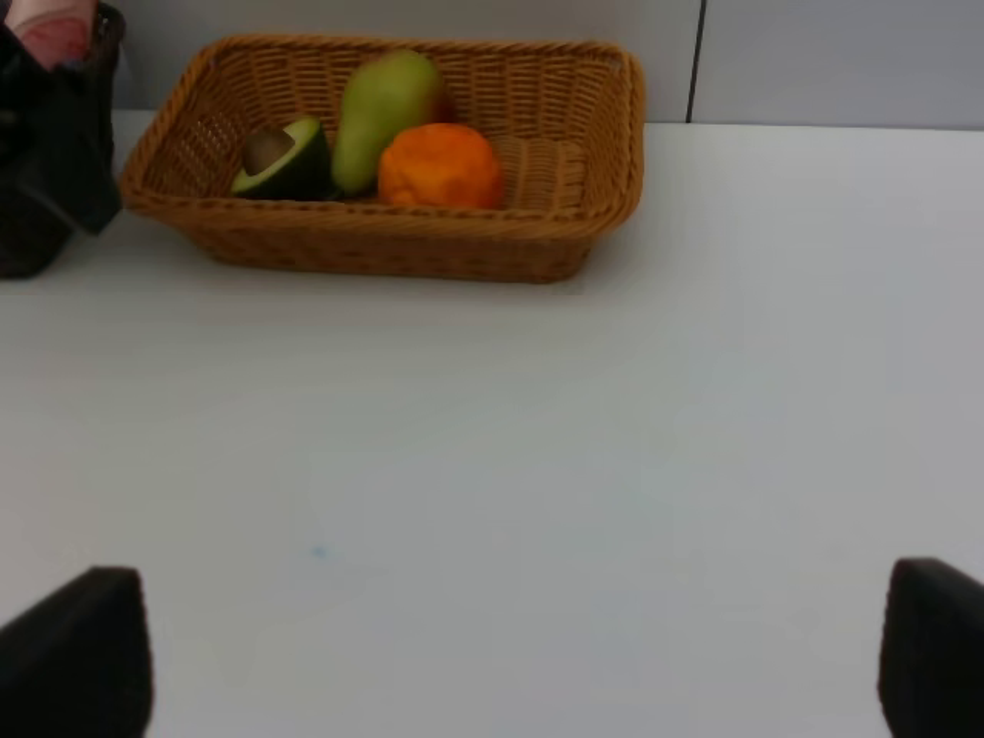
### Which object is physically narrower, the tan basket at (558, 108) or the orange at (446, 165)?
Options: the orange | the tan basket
the orange

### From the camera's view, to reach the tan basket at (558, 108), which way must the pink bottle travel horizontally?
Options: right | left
right

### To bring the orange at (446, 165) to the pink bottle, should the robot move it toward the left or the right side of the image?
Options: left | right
left

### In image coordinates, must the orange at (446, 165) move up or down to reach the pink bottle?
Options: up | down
up

